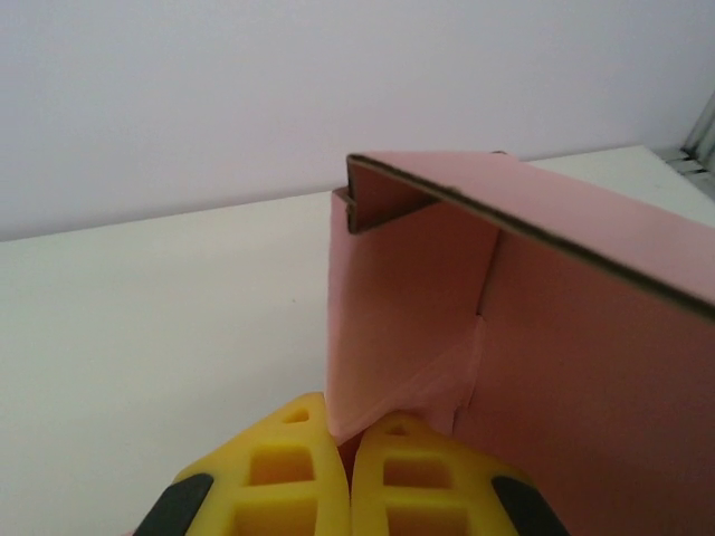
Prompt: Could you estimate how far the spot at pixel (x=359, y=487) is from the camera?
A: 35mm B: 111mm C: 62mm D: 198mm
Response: C

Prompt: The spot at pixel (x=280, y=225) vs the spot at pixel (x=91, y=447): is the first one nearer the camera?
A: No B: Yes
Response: A

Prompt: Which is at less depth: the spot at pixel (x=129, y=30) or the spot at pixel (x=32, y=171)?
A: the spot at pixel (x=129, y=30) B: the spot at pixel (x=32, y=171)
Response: A

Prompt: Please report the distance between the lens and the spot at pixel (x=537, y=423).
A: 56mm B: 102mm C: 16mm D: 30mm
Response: B

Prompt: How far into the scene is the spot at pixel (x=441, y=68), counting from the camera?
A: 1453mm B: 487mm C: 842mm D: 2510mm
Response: B

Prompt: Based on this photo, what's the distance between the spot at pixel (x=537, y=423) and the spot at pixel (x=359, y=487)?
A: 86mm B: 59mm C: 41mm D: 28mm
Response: B

